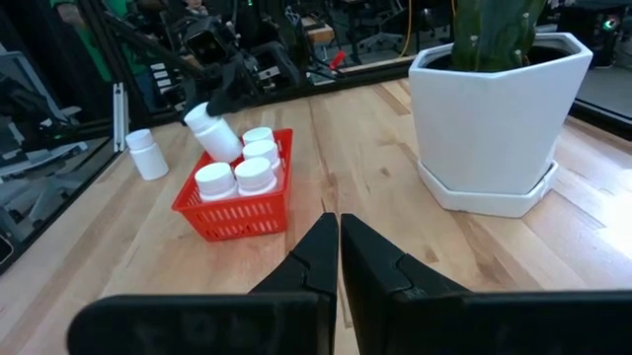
so where's the bottle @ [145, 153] relative to the camera? x, y, z please, in cm, axes x right, y forward, z up.
-25.0, 47.4, 3.3
Assuming the axes x right, y forward, z up, what is the location of the tall green cactus in cm relative to the camera?
13.9, 24.4, 11.7
